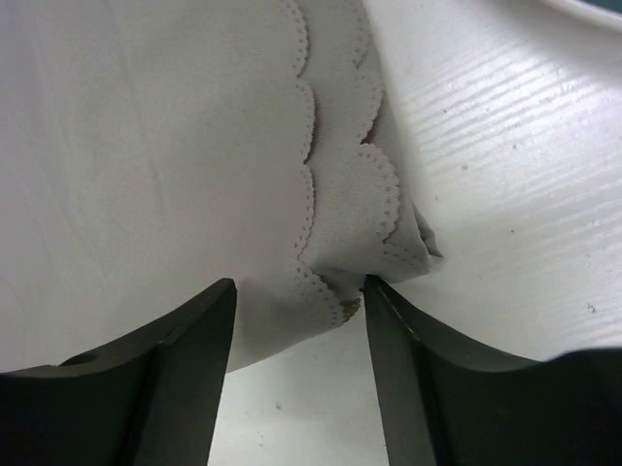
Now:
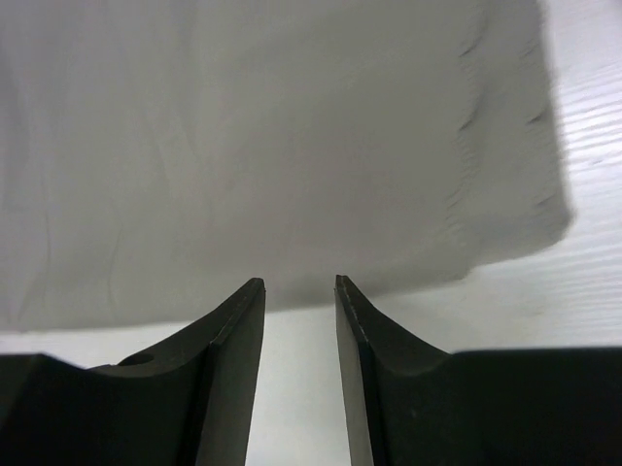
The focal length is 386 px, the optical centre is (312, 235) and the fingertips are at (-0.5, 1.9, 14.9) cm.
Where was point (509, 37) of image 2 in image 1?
[339, 47]
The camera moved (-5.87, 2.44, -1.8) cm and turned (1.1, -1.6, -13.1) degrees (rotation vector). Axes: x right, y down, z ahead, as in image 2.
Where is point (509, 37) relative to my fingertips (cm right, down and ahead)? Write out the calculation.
Same point in image 1: (339, 47)
Lens distortion: small
Corrected for the turn = (339, 47) rotated by (-1.1, 1.6, 13.1) degrees = (390, 67)
Parallax in x = 390 - 509 = -119 px
Pixels from centre = 390 - 312 = 78 px
Depth = (focal length · move right - pixels from centre · move ahead) / parallax = (386 · (-5.87) - 78 · (-1.8)) / (-119) = (-2265.82 - (-140.4)) / (-119) = -2125.42 / (-119) = 17.9 cm
Right of the camera ≈ 9.3 cm
Down from the camera ≈ -9.4 cm
Offset = (right, down, depth) - fingertips = (9.3, -9.4, 17.9) - (-0.5, 1.9, 14.9) = (9.8, -11.3, 3.0) cm
Would closing now pinch that exact spot? no
